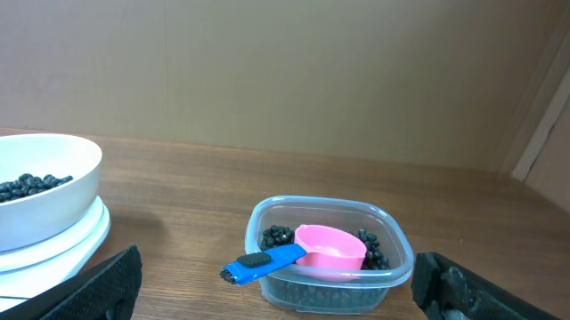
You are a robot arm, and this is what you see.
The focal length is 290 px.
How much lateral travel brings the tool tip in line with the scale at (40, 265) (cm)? 23.5 left
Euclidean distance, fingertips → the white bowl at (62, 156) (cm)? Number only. 39.4
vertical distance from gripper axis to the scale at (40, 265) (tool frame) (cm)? 13.7 down
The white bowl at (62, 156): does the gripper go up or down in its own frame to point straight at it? down
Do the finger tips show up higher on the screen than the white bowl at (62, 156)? no
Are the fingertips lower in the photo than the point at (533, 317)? no
